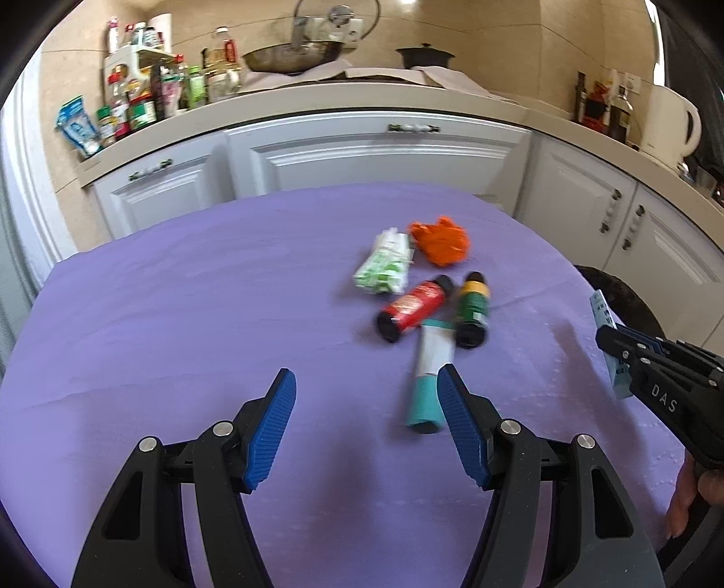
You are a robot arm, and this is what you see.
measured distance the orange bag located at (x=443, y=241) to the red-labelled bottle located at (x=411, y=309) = 8.9 cm
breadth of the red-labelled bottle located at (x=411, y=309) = 2.1 cm
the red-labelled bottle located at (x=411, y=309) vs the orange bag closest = the red-labelled bottle
